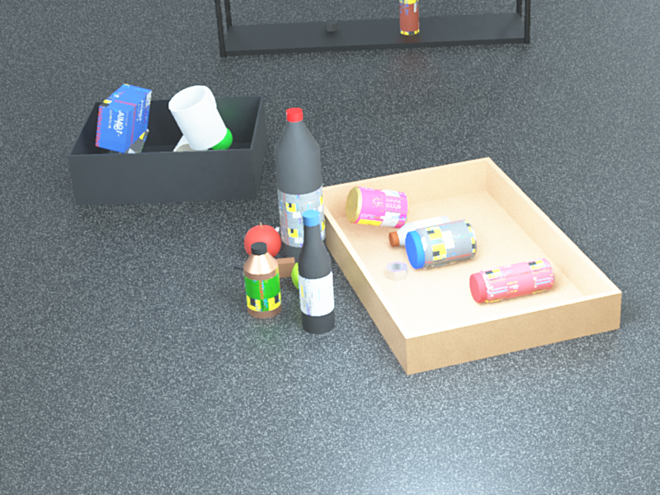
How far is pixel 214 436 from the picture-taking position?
6.878 feet

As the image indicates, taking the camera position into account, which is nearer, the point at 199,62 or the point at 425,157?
the point at 425,157

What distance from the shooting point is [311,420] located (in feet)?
6.96

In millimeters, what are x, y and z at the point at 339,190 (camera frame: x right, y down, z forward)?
(20, -118, 2697)

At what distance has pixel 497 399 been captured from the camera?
2.14m

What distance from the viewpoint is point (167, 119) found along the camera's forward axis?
3068 millimetres

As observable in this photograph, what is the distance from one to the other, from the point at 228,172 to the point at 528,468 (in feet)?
3.58

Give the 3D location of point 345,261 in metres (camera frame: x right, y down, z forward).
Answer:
(0.029, 0.026, 2.499)

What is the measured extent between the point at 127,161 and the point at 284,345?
0.69 m

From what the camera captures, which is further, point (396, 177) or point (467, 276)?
point (396, 177)

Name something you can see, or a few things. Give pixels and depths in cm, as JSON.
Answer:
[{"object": "jar", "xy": [511, 280], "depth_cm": 237.4}, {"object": "nut", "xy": [396, 271], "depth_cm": 248.1}]

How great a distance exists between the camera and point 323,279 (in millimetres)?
2294

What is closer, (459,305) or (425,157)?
(459,305)

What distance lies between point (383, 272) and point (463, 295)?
17.7cm

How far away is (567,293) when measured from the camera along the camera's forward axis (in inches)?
95.07

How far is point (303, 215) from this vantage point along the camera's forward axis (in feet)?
7.39

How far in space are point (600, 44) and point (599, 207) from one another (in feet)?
3.17

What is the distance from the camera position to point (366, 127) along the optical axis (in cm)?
313.5
